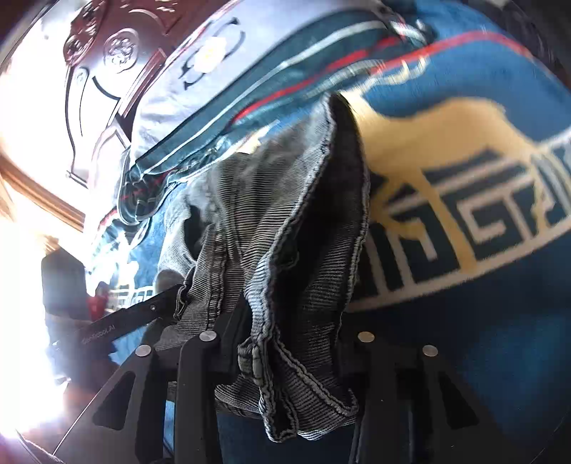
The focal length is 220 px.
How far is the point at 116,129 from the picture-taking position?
0.61 metres

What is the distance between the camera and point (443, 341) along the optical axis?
0.08m

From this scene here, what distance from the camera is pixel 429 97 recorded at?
12.3 cm

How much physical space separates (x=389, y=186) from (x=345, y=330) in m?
0.10

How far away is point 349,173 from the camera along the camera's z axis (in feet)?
0.35

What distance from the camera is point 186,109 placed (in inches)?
13.25

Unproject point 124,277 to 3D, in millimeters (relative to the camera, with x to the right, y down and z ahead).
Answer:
(-364, 92, 403)

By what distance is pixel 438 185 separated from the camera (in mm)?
108

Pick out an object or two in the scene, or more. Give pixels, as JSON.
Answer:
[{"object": "carved dark wooden headboard", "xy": [107, 71]}, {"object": "pants", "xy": [285, 228]}]

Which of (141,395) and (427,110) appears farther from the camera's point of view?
(427,110)

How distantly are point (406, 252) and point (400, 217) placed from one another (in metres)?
0.02

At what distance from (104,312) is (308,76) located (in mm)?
713

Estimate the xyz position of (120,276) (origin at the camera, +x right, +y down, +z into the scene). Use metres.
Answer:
(-0.402, 0.095, 0.430)

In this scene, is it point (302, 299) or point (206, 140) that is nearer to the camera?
point (302, 299)

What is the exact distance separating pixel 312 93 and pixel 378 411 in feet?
0.93

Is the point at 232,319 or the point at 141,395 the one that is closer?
the point at 141,395

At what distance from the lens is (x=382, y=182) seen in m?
0.13

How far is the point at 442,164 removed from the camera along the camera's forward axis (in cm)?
10.8
